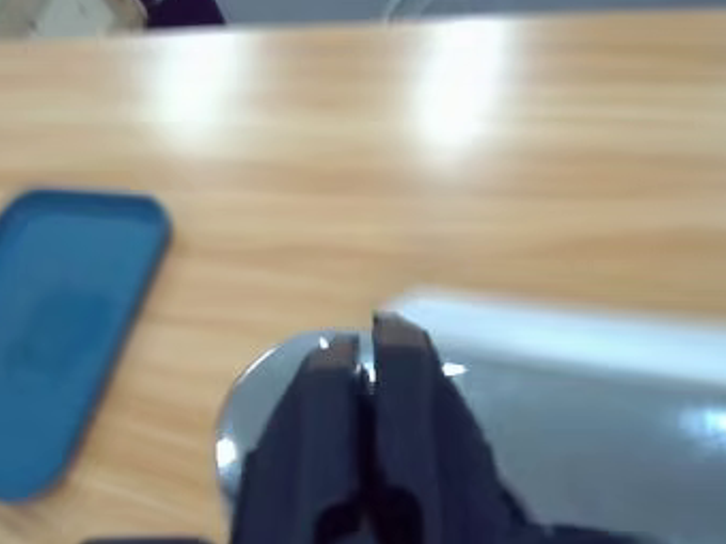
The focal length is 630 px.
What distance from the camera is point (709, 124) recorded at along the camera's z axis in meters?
0.385

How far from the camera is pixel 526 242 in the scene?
1.244ft

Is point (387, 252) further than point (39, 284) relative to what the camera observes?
No

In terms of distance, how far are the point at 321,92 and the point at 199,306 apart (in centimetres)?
18.2

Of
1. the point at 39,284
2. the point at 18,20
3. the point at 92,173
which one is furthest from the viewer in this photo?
the point at 18,20

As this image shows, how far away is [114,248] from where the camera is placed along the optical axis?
0.471m

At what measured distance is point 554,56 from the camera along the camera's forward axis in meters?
0.445

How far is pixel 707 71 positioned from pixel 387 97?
0.649 feet

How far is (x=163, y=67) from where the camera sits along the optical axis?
0.563 metres

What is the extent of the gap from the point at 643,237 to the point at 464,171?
116mm

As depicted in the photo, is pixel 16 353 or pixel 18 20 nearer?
pixel 16 353

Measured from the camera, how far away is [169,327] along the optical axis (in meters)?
0.423

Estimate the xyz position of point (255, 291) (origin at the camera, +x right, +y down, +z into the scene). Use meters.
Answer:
(-0.070, 0.013, 0.417)

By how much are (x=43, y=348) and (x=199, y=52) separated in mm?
274

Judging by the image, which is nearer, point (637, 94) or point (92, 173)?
point (637, 94)

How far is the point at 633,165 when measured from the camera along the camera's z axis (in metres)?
0.386

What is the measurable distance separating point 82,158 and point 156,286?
161 mm

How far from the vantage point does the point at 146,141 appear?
52.4cm

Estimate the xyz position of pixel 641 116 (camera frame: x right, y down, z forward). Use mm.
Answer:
(165, -90, 401)

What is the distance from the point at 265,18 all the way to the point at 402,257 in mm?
1602

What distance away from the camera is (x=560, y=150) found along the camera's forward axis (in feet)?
1.329

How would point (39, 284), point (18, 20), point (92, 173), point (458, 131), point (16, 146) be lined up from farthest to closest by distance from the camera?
point (18, 20) > point (16, 146) > point (92, 173) > point (39, 284) > point (458, 131)

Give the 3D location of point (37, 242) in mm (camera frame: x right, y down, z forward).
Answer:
(-252, -23, 499)
